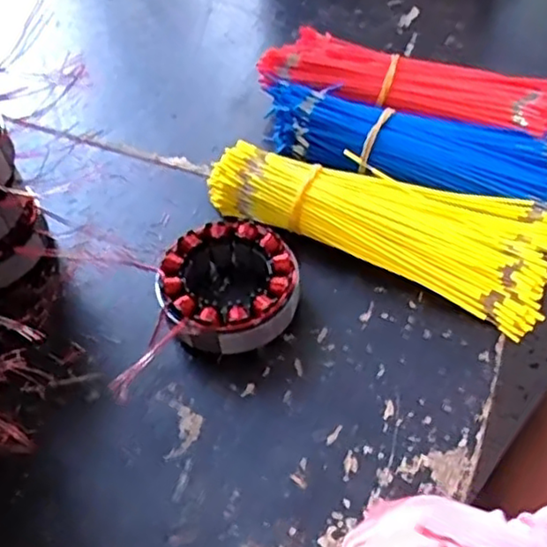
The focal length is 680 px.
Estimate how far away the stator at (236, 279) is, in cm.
43.9
